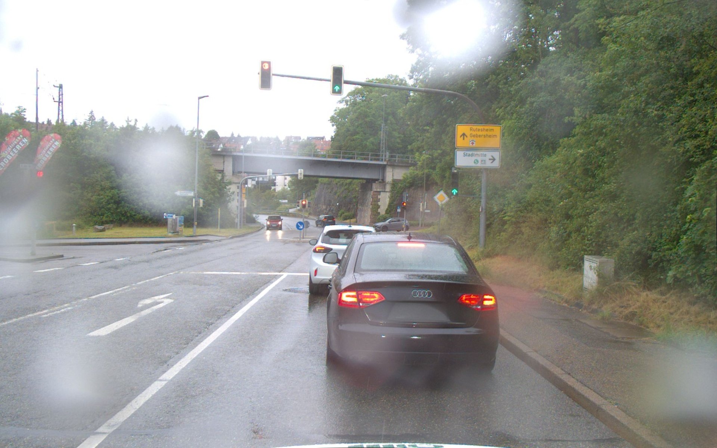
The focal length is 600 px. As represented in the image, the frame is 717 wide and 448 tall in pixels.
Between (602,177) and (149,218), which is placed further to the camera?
(149,218)

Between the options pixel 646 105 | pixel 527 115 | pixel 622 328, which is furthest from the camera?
pixel 527 115

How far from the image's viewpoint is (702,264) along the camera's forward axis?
8.95m

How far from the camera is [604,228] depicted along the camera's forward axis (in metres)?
12.5

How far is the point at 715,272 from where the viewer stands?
8669 millimetres

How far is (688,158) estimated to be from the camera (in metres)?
9.69

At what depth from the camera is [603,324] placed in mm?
9040

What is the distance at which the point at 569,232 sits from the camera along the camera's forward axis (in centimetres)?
1528

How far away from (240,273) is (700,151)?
12181mm

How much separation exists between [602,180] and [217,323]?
28.6 ft

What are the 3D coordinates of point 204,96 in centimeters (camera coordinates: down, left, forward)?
(-878, 1194, 4493)

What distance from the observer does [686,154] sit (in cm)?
981

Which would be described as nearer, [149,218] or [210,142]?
[149,218]

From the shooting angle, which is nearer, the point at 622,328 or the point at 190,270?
the point at 622,328

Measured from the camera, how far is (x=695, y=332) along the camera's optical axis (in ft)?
26.6

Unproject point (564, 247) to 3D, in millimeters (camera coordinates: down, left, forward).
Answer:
(648, -5053, 15195)

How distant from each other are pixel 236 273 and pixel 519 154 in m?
12.6

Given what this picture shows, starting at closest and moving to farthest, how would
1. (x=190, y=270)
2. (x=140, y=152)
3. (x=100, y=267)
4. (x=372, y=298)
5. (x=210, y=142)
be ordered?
(x=372, y=298) → (x=190, y=270) → (x=100, y=267) → (x=140, y=152) → (x=210, y=142)

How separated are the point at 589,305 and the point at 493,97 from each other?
23.4 m

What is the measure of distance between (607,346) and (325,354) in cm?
396

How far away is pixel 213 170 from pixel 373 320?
65.3 m

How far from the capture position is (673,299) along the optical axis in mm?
9761

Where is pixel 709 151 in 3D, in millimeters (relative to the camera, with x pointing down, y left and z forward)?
(-1038, -5422, 9472)
